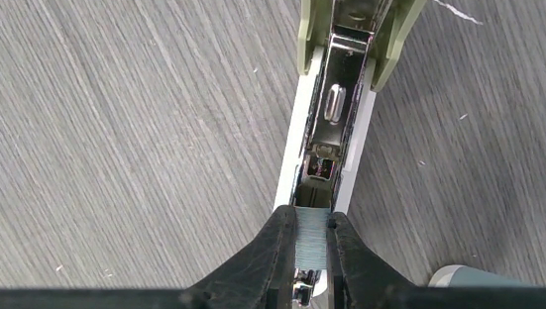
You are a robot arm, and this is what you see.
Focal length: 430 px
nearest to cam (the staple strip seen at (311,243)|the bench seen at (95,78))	The staple strip.
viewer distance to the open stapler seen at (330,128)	0.146 m.
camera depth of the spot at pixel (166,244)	0.194 m.
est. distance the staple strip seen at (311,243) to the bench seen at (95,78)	0.111 m.
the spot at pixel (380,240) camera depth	0.181 m.
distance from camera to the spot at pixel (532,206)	0.169 m.
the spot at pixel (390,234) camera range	0.179 m.
